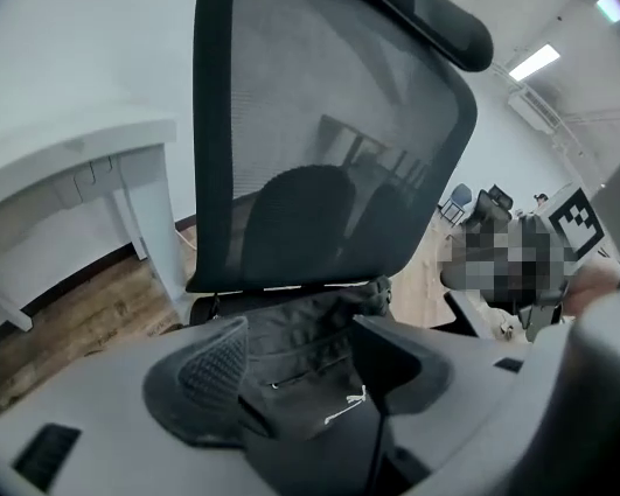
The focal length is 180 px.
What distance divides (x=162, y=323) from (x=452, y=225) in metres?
4.017

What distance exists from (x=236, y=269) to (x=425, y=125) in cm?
38.6

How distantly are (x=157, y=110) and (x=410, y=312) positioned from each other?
5.630 feet

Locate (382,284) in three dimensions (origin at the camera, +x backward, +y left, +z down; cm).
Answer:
(-37.4, -15.9, 8.1)

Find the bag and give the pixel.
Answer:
(311, 404)

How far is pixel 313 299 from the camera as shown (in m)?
0.348

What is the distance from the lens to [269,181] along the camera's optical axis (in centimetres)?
19.9

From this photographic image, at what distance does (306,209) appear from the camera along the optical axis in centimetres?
23.8

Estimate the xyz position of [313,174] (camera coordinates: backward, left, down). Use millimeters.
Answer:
(-215, -5, -95)

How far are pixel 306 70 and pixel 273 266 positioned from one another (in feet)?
0.886

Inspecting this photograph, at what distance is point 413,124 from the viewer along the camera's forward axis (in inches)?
8.69

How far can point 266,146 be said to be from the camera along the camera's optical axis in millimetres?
177

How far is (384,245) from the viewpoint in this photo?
343mm

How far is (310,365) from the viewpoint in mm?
294

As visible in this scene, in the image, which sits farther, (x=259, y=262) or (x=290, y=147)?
(x=259, y=262)

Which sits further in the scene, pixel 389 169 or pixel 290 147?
pixel 389 169

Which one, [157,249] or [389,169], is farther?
[389,169]

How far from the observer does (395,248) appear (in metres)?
0.361
